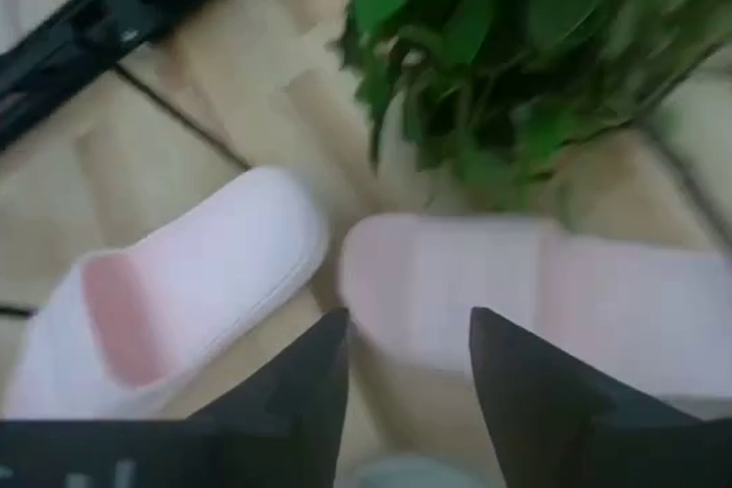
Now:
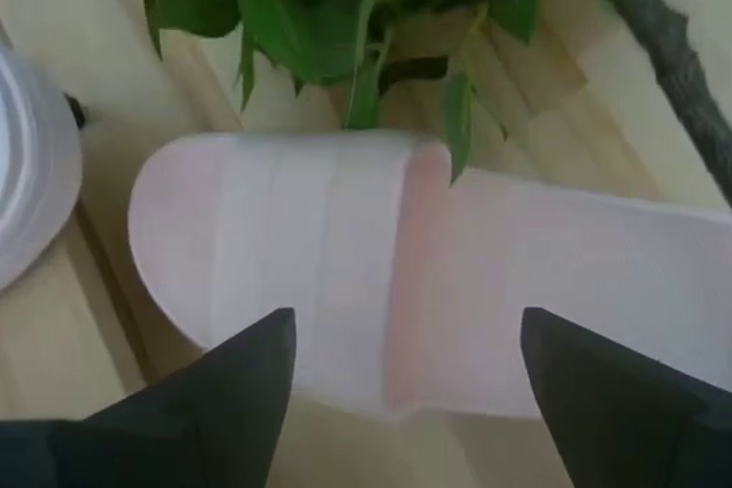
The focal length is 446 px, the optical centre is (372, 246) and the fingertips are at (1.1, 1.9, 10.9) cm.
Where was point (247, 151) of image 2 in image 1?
[428, 227]
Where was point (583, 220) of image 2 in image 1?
[648, 267]
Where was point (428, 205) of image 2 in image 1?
[549, 260]
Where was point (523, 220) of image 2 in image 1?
[611, 267]
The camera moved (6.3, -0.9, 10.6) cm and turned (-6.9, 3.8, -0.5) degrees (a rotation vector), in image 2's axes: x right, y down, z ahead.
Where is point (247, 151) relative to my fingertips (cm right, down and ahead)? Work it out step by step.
In image 1: (428, 227)
Lens distortion: small
Without the rotation = (428, 227) rotated by (6.9, -3.8, 0.5) degrees = (399, 173)
Disparity in x = 399 - 247 = 152 px
Pixels from centre = 399 - 372 = 27 px
Depth = (focal length * move right - pixels from centre * move ahead) / disparity = (446 * 6.3 - 27 * 10.6) / 152 = (2809.8 - 286.2) / 152 = 2523.6 / 152 = 16.6 cm
Right of the camera = (x - centre x) * depth / focal length = (247 - 372) * 16.6 / 446 = -4.7 cm
Down from the camera = (y - centre y) * depth / focal length = (151 - 246) * 16.6 / 446 = -3.5 cm
From the fingertips = (right, down, depth) - fingertips = (-4.7, -3.5, 16.6) - (1.1, 1.9, 10.9) = (-5.8, -5.4, 5.7) cm
Would closing now pinch that exact spot? no
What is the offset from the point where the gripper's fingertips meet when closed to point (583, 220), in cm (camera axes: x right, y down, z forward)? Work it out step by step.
In image 1: (648, 267)
Lens distortion: small, but the point shifts too little to triangulate reliably
Estimated depth ~ 15.6 cm
Right of the camera = (x - centre x) * depth / focal length = (583 - 372) * 15.6 / 446 = 7.4 cm
Down from the camera = (y - centre y) * depth / focal length = (220 - 246) * 15.6 / 446 = -0.9 cm
From the fingertips = (right, down, depth) - fingertips = (7.4, -0.9, 15.6) - (1.1, 1.9, 10.9) = (6.3, -2.8, 4.7) cm
Would closing now pinch that exact spot? no
